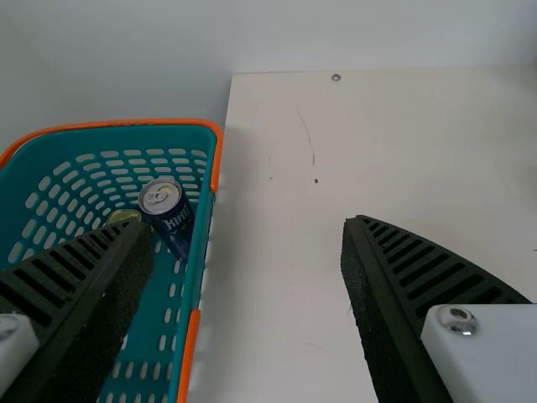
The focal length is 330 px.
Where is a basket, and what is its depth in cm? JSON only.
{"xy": [70, 174], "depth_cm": 47.4}
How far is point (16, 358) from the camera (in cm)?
6.1
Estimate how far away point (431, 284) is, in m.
0.08
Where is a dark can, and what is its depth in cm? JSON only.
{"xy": [164, 206], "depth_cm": 39.7}
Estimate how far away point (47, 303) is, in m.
0.08
